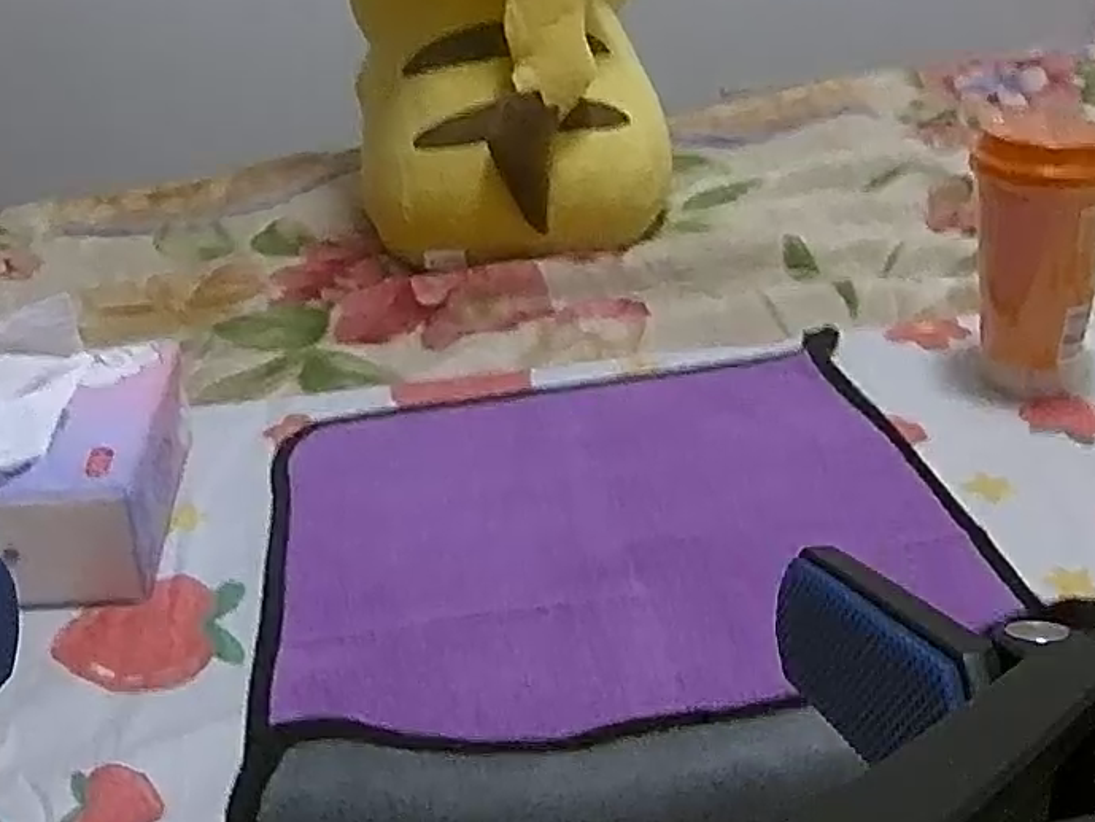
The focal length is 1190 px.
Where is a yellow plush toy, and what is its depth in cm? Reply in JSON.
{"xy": [514, 127], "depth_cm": 80.3}
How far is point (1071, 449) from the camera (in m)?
0.50
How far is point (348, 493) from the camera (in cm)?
54.6
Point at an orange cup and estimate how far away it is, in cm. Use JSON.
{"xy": [1051, 170], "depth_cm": 50.7}
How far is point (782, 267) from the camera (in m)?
0.80
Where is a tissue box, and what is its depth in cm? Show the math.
Position in the image: (80, 522)
Edge pixels: (51, 442), (149, 589)
Size in the image = √((149 - 51)² + (589 - 442)²) = 177 px
Physical size ≈ 7.5 cm
Distance from the camera = focal length · physical size / size in the image = 1190 · 7.5 / 177 = 50.4 cm
